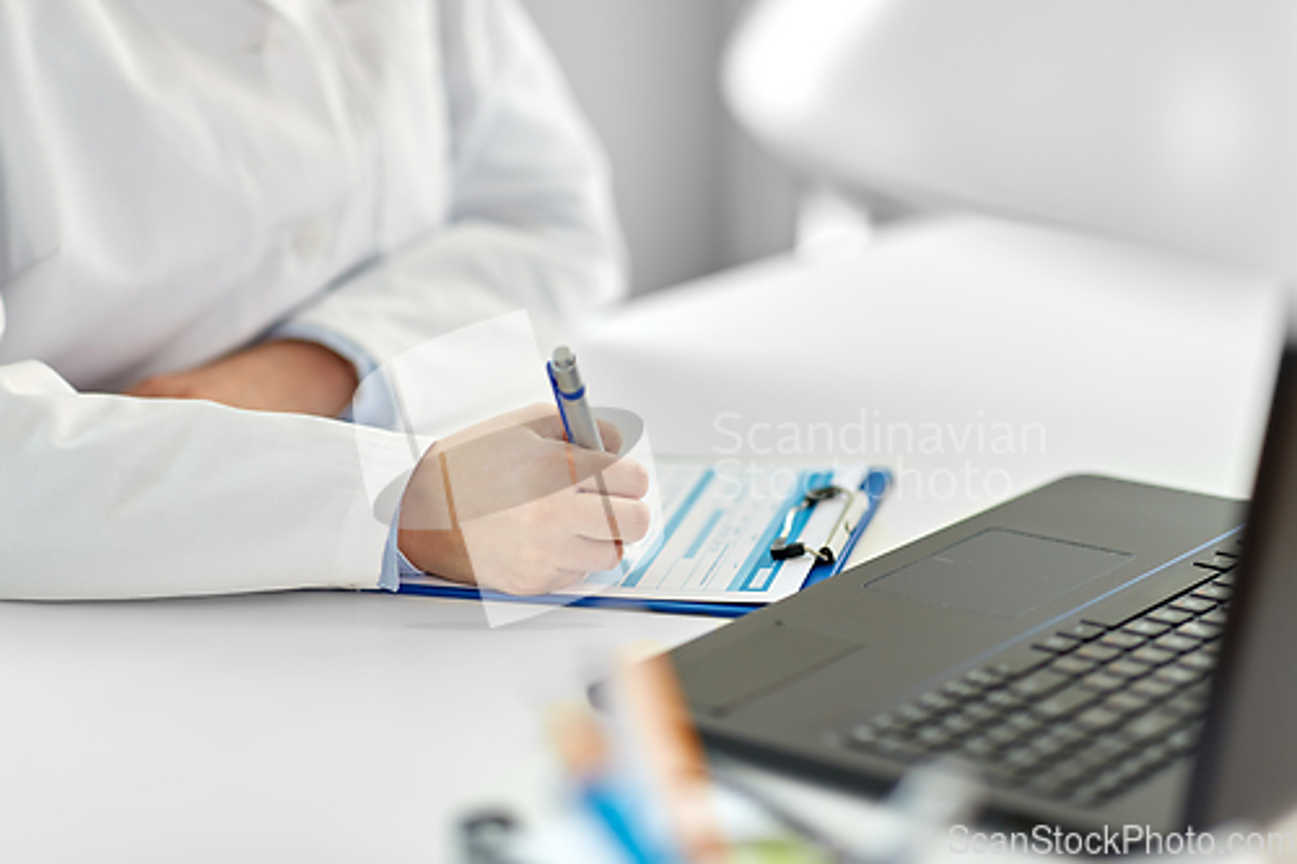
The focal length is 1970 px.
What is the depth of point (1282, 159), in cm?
71.2
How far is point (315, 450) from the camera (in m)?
1.04
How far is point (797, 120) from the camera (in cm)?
80.8
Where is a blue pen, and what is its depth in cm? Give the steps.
Location: (574, 400)
Edges: (556, 348), (590, 447)
Span in the image = √((590 − 556)² + (447 − 348)²) = 105 px
True span ≈ 5.4 cm
Distance = focal length × true span / span in the image = 1970 × 5.4 / 105 = 101.3 cm
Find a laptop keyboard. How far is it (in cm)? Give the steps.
Location: (1075, 704)
Edges: (846, 745), (1215, 652)
Span in the image = √((1215 − 846)² + (745 − 652)²) = 381 px
True span ≈ 15.8 cm
Distance = focal length × true span / span in the image = 1970 × 15.8 / 381 = 81.7 cm
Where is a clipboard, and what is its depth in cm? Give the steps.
Location: (766, 556)
Edges: (398, 592), (870, 520)
Span in the image = √((870 − 398)² + (592 − 520)²) = 477 px
True span ≈ 26.8 cm
Distance = focal length × true span / span in the image = 1970 × 26.8 / 477 = 110.7 cm
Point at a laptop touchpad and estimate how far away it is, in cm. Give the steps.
Location: (999, 572)
Edges: (867, 587), (1132, 559)
Span in the image = √((1132 − 867)² + (587 − 559)²) = 266 px
True span ≈ 13.3 cm
Distance = focal length × true span / span in the image = 1970 × 13.3 / 266 = 98.5 cm
